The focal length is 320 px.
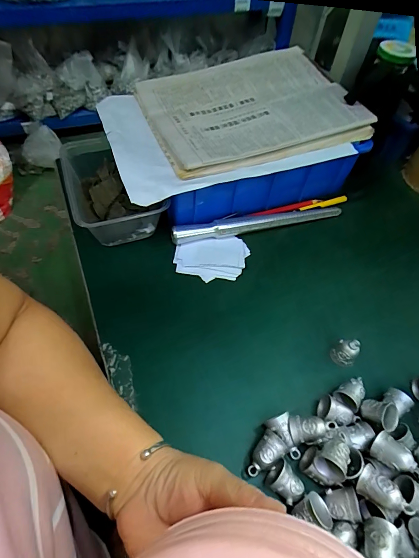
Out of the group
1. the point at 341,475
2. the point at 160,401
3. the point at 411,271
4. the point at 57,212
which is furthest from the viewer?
the point at 57,212

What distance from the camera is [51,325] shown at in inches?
10.82

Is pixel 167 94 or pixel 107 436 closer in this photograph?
pixel 107 436

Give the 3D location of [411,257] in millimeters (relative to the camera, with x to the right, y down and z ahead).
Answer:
(270, -28, 429)

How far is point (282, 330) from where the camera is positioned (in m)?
0.358

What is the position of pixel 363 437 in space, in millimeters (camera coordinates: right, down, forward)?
(136, 140, 282)

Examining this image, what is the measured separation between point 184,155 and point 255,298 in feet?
0.610

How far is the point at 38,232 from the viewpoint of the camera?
58.55 inches

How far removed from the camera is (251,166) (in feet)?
1.267

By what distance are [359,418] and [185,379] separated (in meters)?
0.170

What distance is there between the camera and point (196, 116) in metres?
0.423

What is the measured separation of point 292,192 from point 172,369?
0.951 feet

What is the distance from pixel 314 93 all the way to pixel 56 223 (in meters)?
1.357

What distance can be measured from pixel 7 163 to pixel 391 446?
6.387 feet

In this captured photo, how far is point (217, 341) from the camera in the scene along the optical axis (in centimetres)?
35.2

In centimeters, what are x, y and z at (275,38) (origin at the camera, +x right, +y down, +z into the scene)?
(31.0, -113.5, 151.3)

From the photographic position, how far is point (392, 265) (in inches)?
16.46

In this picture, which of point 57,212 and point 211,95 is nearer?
point 211,95

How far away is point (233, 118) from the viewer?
0.422 metres

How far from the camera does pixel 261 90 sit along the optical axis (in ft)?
1.467

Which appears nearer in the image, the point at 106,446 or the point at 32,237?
the point at 106,446

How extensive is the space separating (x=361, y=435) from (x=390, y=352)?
0.373 feet

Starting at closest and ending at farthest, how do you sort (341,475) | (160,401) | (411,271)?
(341,475) < (160,401) < (411,271)
